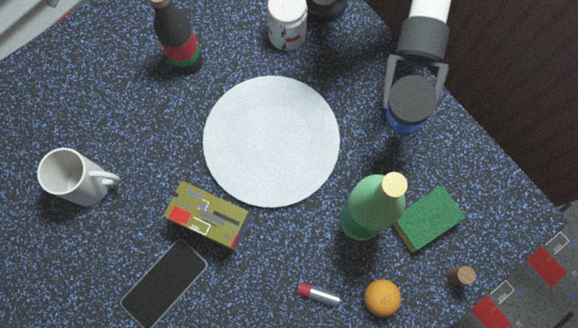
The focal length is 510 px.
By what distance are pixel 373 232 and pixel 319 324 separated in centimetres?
20.2

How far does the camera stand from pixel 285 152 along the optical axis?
3.069ft

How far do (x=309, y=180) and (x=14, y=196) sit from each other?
532 millimetres

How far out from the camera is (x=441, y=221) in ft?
2.856

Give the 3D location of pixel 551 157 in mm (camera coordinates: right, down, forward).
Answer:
(527, -12, 1031)

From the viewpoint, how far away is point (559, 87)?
0.881 meters

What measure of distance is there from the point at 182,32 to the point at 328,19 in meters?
0.295

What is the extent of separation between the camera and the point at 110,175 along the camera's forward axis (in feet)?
2.773

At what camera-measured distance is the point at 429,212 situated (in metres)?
0.874

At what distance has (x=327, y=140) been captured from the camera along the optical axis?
0.932 metres

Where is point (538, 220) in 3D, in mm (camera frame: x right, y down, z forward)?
(442, 100, 910)

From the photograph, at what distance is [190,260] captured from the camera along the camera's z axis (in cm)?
88.5

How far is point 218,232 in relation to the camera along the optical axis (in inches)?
32.51

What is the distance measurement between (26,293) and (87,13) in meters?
0.537

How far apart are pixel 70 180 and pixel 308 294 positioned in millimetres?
470

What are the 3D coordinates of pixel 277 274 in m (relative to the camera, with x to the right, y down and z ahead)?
(-0.020, 0.190, 0.887)

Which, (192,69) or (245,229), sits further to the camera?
(192,69)

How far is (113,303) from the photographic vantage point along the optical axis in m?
0.876

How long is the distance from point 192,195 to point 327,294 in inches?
10.94
